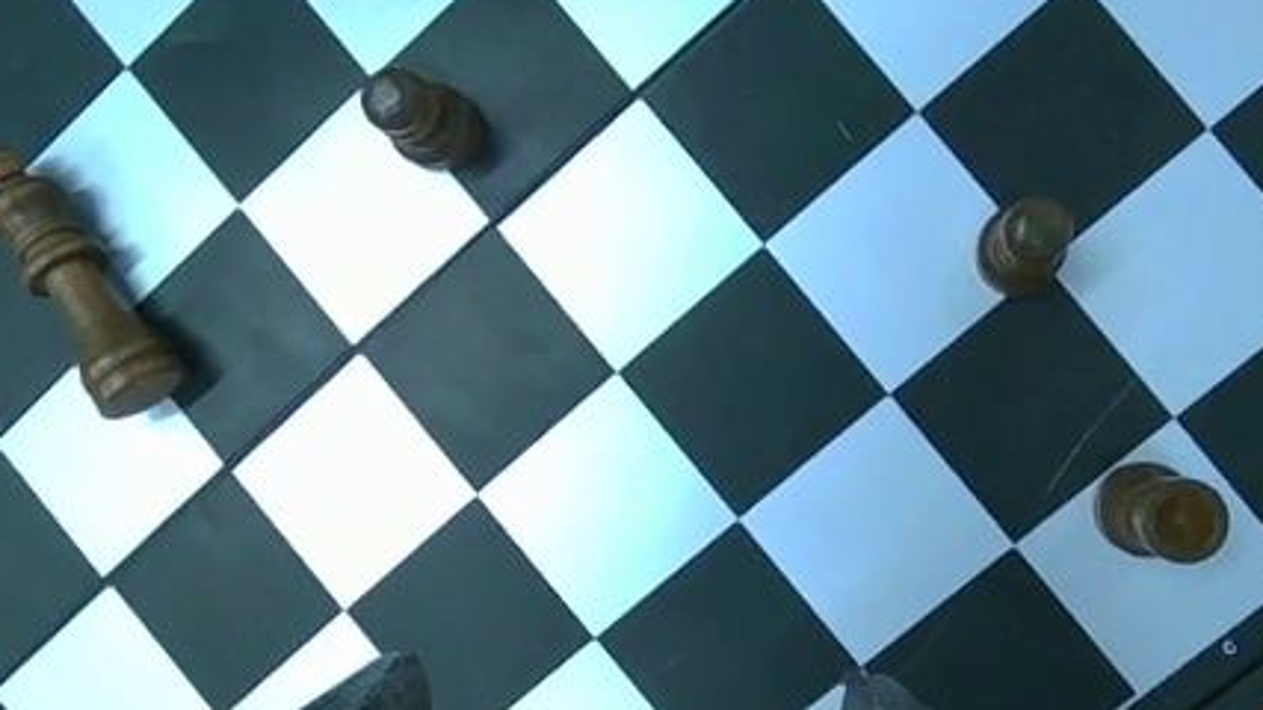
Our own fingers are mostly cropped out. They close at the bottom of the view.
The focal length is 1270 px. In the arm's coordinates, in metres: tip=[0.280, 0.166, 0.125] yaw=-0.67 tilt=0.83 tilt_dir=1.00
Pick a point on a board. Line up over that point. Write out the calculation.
Board: at (625, 436)
Going straight down, the gripper lands at: (703, 610)
Gap right in the image ≈ -0.015 m
Gap up in the image ≈ 0.033 m
Image right, in the arm's axes = (cos(yaw), sin(yaw)) = (cos(-0.67), sin(-0.67)) = (0.784, -0.621)
Image up, in the arm's axes = (-sin(yaw), cos(yaw)) = (0.621, 0.784)
Move = gap right · image right + gap up · image up = -0.015 · (0.784, -0.621) + 0.033 · (0.621, 0.784) = (0.009, 0.035) m
Target = tip + move = (0.280, 0.166) + (0.009, 0.035) = (0.289, 0.201) m
Length of the move = √(0.009² + 0.035²) = 0.036 m
Lined up to begin with (within 0.02 m)? 0.036 ≥ 0.02, so no
